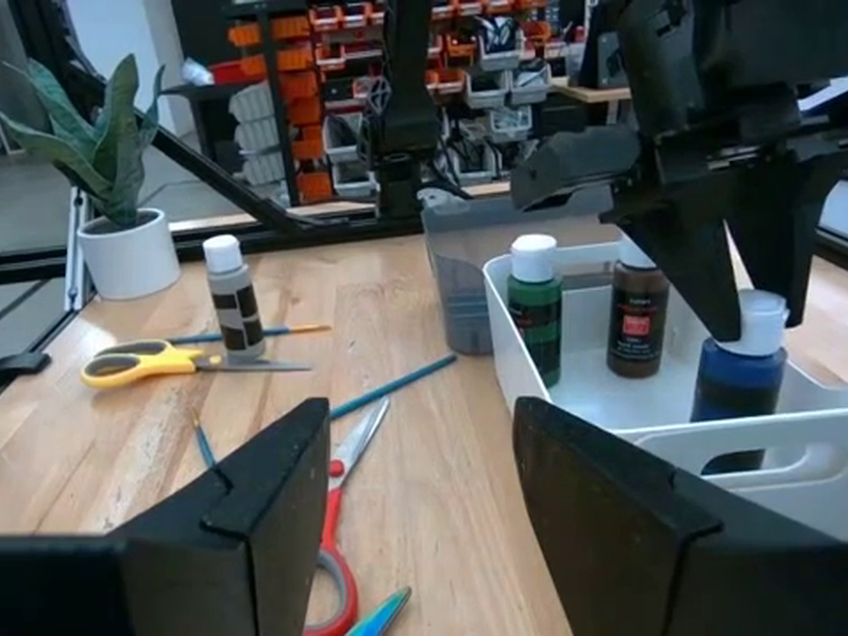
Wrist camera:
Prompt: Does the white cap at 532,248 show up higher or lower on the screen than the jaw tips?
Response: higher

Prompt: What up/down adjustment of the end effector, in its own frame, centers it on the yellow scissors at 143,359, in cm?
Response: down by 13.8cm

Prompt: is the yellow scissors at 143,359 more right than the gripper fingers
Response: no

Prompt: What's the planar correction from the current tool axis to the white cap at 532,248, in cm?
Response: right by 9.5cm, down by 2.5cm

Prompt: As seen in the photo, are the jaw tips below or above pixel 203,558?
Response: above

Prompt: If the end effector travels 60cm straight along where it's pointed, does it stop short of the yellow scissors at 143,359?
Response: no

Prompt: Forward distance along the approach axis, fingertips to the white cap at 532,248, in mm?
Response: 245mm

